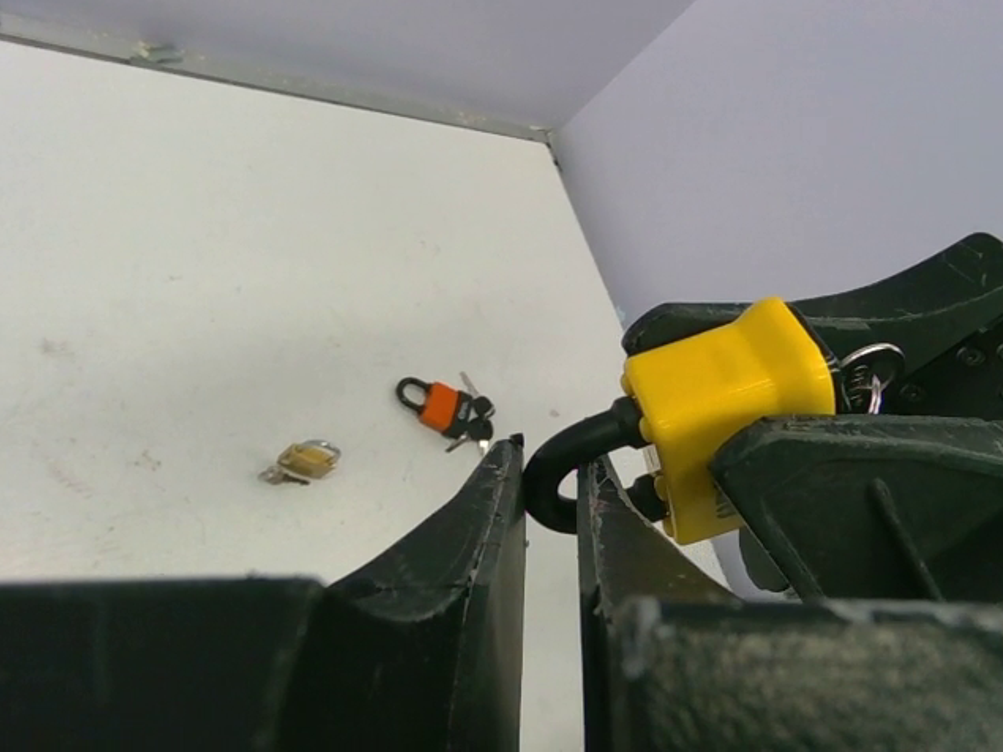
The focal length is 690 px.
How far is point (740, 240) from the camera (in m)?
0.852
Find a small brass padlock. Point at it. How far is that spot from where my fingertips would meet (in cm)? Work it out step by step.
Where the fingertips would meet: pixel (560, 459), depth: about 14.9 cm
Small brass padlock: pixel (305, 460), depth: about 52.7 cm
Forward = object depth - fingertip depth = 52.7 - 14.9 = 37.8 cm
Right of the fingertips: about -21.0 cm
Down from the fingertips: about 4.4 cm
Total distance = sqrt(forward^2 + right^2 + down^2) = sqrt(37.8^2 + (-21.0)^2 + 4.4^2) = 43.5 cm
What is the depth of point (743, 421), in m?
0.128
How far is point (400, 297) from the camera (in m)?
0.688
